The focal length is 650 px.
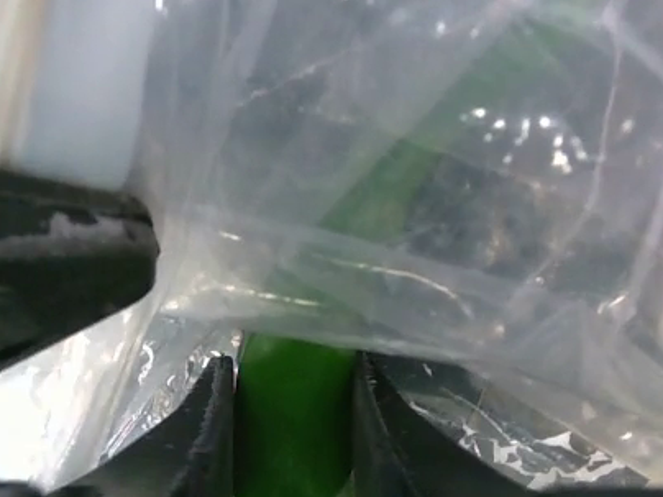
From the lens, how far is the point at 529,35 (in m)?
0.13

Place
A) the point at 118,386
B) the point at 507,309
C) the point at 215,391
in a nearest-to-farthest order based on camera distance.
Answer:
1. the point at 215,391
2. the point at 507,309
3. the point at 118,386

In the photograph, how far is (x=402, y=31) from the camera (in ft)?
0.43

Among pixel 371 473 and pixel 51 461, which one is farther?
pixel 51 461

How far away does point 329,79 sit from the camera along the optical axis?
0.14 m

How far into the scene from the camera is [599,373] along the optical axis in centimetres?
14.1

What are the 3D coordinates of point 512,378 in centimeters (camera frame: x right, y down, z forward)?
(4.1, 2.9, 14.5)

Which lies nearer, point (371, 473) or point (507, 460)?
point (371, 473)

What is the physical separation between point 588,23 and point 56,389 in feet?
0.50

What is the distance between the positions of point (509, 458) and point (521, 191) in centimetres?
6.3

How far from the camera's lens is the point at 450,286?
13.8 centimetres

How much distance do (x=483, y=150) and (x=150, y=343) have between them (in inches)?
3.55

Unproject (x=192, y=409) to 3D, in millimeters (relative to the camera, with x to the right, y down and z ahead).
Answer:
(-24, 28, 108)

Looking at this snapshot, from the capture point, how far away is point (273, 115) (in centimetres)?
13.7

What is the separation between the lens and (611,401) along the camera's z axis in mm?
143

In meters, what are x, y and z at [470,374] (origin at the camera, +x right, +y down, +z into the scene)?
(0.032, 0.029, 0.147)

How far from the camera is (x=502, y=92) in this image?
132 mm

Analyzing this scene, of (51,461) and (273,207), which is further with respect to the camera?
(51,461)

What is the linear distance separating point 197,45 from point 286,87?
0.02 metres

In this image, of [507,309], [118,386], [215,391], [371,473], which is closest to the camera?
[371,473]

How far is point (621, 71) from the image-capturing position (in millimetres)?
129

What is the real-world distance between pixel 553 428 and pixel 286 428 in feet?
0.21
